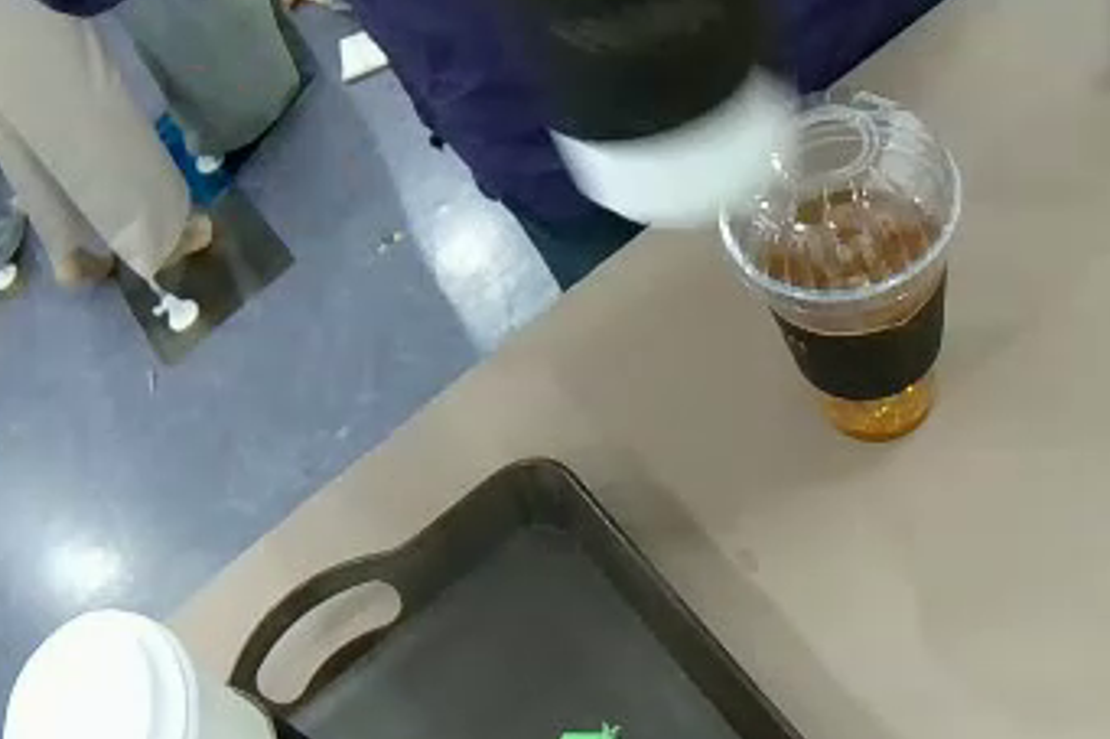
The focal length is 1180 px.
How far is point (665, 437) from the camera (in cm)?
57.6
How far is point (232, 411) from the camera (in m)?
1.825
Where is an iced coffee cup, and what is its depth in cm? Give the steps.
Pixel: (841, 239)
Endpoints: (777, 320), (958, 211)
Apparent size = sqrt((958 - 777)^2 + (320 - 211)^2) = 211 px
True size: about 8.0 cm
Depth = focal length * true size / apparent size = 1180 * 8.0 / 211 = 44.7 cm
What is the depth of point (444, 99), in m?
0.726
